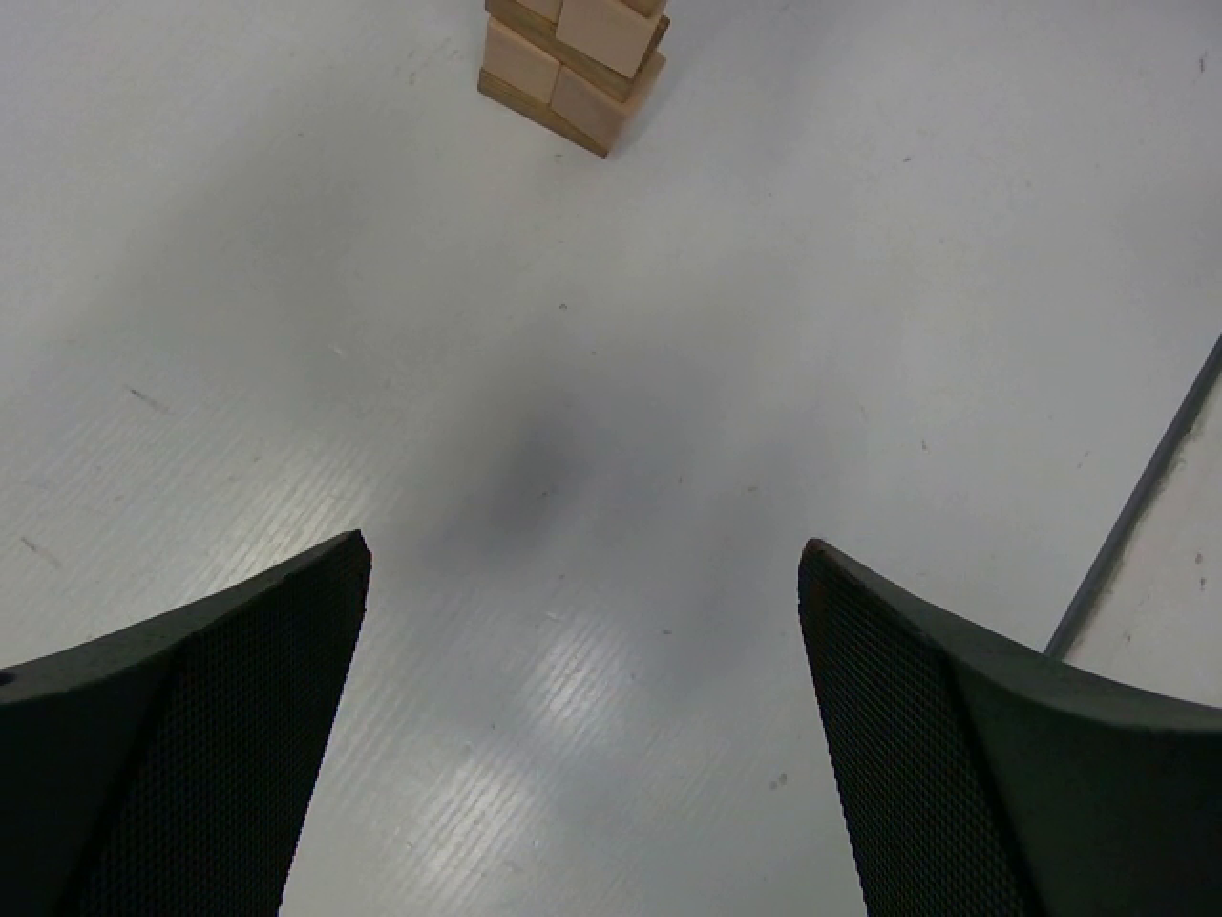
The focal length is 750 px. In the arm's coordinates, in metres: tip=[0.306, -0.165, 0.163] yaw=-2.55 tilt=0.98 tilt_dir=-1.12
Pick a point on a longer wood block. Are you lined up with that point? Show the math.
Longer wood block: at (579, 62)
Going straight down, the gripper lands at: (515, 536)
Offset right in the picture ≈ 0.014 m
Offset up in the picture ≈ 0.169 m
Picture right, in the arm's axes = (cos(yaw), sin(yaw)) = (cos(-2.55), sin(-2.55)) = (-0.830, -0.558)
Picture up, in the arm's axes = (-sin(yaw), cos(yaw)) = (0.558, -0.830)
Move = offset right * picture right + offset up * picture up = 0.014 * (-0.830, -0.558) + 0.169 * (0.558, -0.830) = (0.083, -0.148) m
New position = tip + move = (0.306, -0.165) + (0.083, -0.148) = (0.389, -0.313) m
Length of the move = sqrt(0.083^2 + (-0.148)^2) = 0.170 m
Lined up (within 0.02 m)? 0.170 >= 0.02, so no
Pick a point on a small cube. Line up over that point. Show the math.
Small cube: at (579, 100)
Going straight down, the gripper lands at: (515, 536)
Offset right in the picture ≈ 0.017 m
Offset up in the picture ≈ 0.167 m
Picture right, in the arm's axes = (cos(yaw), sin(yaw)) = (cos(-2.55), sin(-2.55)) = (-0.830, -0.558)
Picture up, in the arm's axes = (-sin(yaw), cos(yaw)) = (0.558, -0.830)
Move = offset right * picture right + offset up * picture up = 0.017 * (-0.830, -0.558) + 0.167 * (0.558, -0.830) = (0.079, -0.148) m
New position = tip + move = (0.306, -0.165) + (0.079, -0.148) = (0.385, -0.313) m
Length of the move = sqrt(0.079^2 + (-0.148)^2) = 0.168 m
Lined up to begin with (within 0.02 m)? 0.168 >= 0.02, so no
